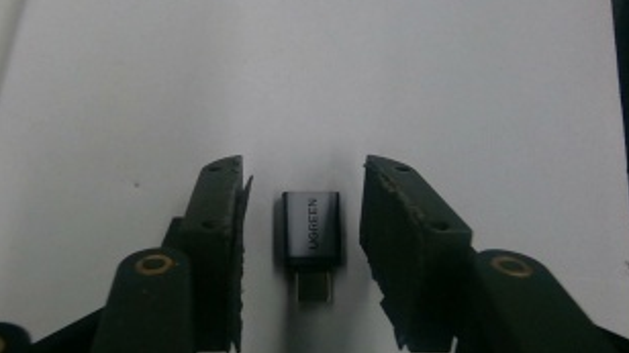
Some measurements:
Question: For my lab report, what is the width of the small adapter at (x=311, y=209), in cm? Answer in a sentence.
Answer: The breadth of the small adapter at (x=311, y=209) is about 1.4 cm.

